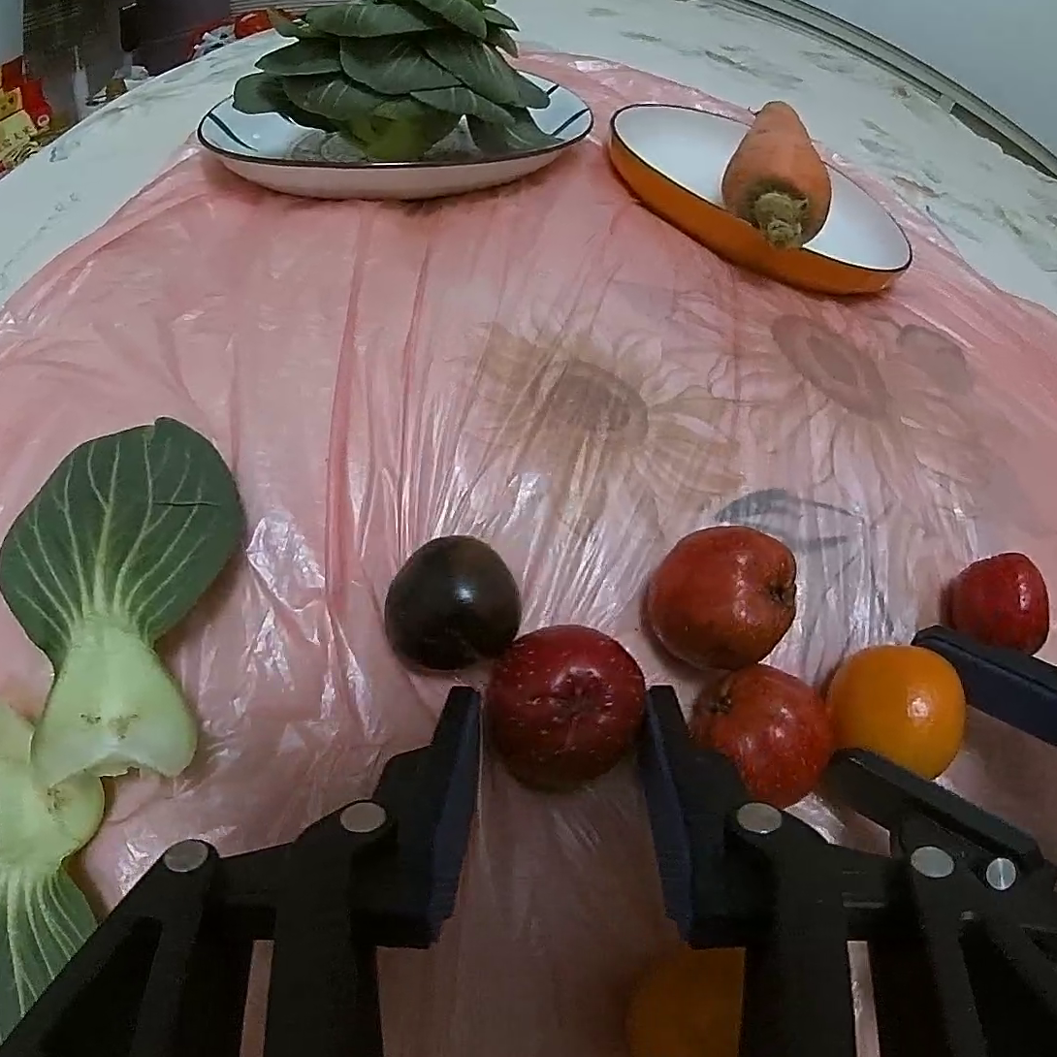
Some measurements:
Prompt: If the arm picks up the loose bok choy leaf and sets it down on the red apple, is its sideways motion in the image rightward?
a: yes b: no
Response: a

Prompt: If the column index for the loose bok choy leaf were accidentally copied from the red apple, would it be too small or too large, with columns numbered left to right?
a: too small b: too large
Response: b

